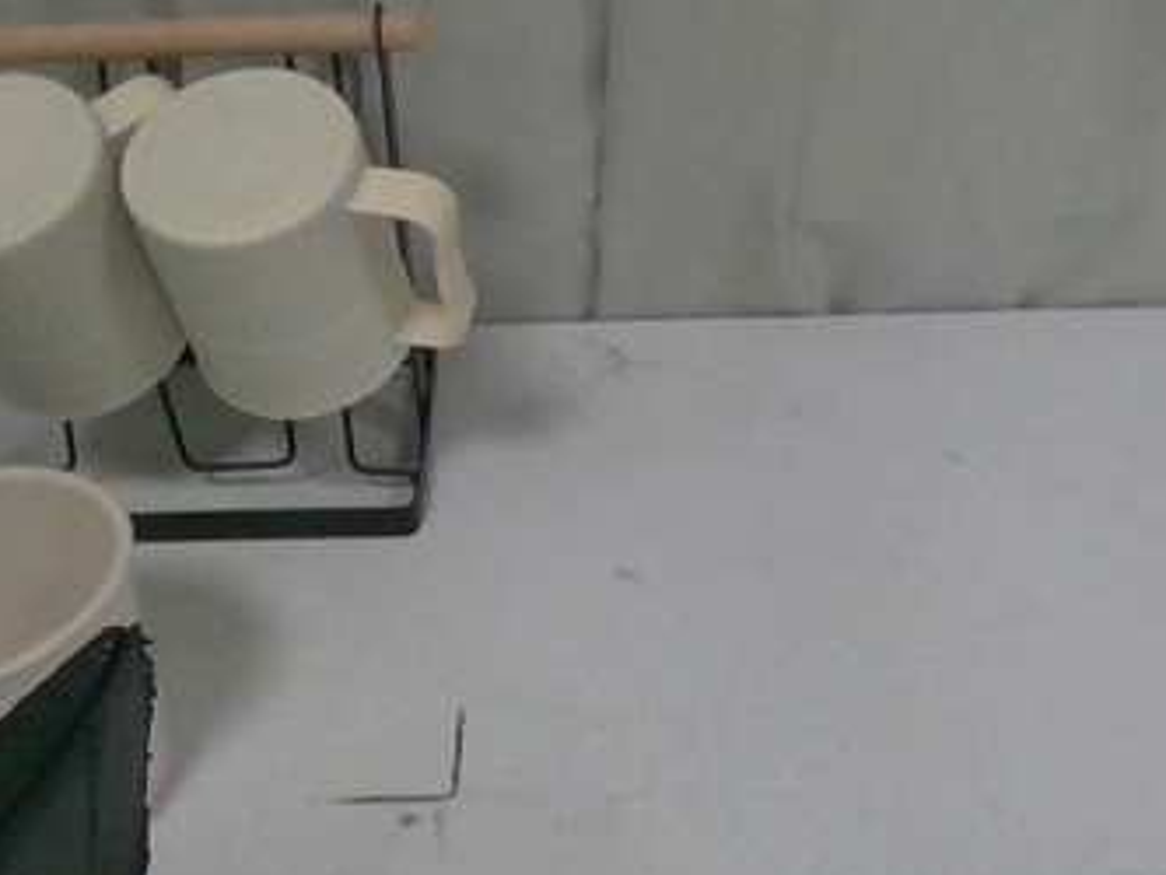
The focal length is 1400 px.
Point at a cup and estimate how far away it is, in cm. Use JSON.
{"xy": [264, 215], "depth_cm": 41.9}
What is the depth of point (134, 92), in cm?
45.6
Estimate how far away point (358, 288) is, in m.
0.452
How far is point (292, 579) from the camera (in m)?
0.498
